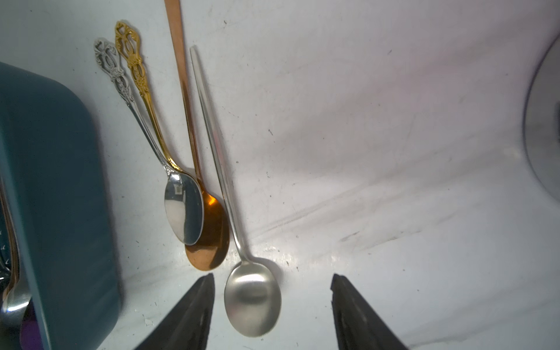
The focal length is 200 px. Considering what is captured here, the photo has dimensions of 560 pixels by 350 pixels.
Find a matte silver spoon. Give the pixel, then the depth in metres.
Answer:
[253, 298], 0.163 metres

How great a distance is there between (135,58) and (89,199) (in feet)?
0.36

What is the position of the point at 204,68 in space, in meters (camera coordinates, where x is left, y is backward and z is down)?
(0.052, -0.149, -0.075)

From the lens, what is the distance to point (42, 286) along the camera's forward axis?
11.8cm

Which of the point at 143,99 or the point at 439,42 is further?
the point at 143,99

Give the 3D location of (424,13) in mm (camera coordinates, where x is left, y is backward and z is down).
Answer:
(-101, -129, -99)

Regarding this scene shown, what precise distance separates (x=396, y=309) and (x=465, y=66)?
17.7cm

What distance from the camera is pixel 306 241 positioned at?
16.2 centimetres

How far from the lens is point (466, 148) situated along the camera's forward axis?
5.47 inches

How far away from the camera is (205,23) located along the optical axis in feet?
0.47

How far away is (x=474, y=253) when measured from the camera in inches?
5.89

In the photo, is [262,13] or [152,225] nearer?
[262,13]

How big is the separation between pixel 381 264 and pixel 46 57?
1.040ft

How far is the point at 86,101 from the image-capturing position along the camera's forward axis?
163 mm

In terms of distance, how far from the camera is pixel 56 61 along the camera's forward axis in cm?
16.1

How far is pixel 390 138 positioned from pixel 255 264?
0.14 m

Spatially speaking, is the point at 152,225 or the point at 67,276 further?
the point at 152,225

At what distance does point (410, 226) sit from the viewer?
0.497ft
